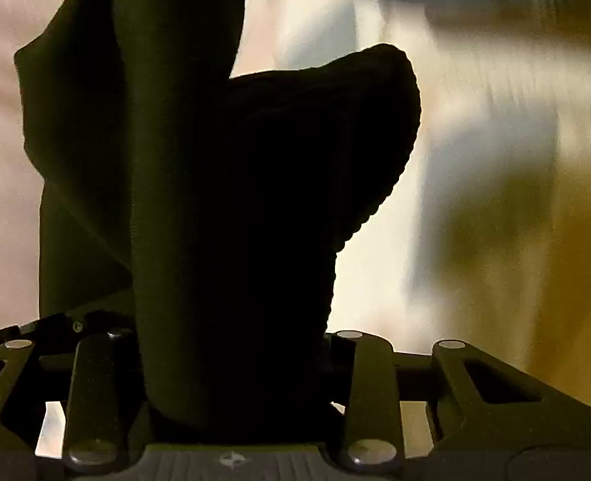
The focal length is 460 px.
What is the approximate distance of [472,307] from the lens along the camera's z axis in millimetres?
317

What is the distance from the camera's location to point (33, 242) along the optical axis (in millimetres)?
1964

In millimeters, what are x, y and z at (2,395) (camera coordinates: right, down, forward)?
(-46, 26, 63)

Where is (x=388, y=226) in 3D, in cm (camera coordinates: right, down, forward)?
(8.0, -1.1, 39.9)

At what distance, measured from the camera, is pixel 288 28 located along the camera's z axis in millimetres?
558

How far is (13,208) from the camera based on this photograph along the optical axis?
184.5cm

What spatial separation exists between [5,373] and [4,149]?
6.696 feet

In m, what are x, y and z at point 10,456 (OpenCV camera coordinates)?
(-0.036, 0.030, 0.049)

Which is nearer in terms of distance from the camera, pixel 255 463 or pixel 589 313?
pixel 255 463

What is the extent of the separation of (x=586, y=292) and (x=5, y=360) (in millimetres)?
293

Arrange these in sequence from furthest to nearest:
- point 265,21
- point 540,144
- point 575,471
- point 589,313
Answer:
1. point 265,21
2. point 540,144
3. point 589,313
4. point 575,471

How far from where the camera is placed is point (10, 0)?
4.600 ft

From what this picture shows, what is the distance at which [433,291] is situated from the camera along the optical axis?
34.7 cm

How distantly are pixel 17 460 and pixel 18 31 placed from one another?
1.956 metres

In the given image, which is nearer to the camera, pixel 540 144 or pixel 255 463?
pixel 255 463

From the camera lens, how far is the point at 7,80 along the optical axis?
5.115 ft

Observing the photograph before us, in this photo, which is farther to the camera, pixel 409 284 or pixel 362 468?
pixel 409 284

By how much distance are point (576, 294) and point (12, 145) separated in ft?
6.679

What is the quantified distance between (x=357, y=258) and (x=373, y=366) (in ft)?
1.093

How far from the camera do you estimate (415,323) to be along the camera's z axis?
13.86 inches

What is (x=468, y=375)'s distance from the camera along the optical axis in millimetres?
81

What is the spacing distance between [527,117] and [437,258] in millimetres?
127

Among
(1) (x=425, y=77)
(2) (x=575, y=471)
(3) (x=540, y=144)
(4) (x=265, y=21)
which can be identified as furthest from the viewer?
(4) (x=265, y=21)
